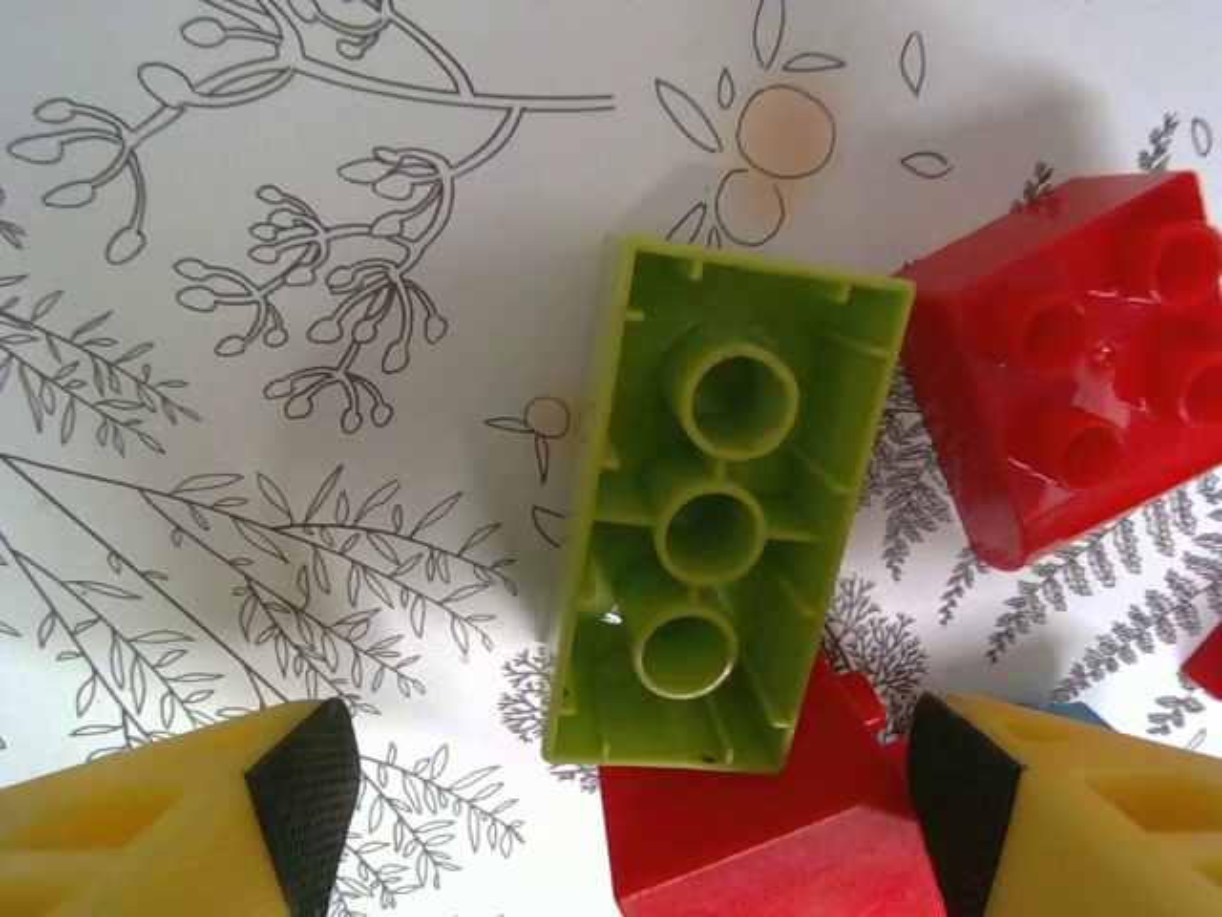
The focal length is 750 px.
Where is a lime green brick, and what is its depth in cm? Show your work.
Position in the image: (799, 352)
Edge pixels: (577, 496), (845, 538)
Apparent size = sqrt((845 - 577)^2 + (538 - 496)^2) = 271 px
Physical size ≈ 3.2 cm
Depth = focal length * physical size / apparent size = 750 * 3.2 / 271 = 8.9 cm
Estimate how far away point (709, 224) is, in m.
0.097
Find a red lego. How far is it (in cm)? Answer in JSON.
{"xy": [1062, 344], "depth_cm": 8.3}
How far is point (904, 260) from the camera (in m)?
0.101
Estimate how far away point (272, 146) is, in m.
0.088
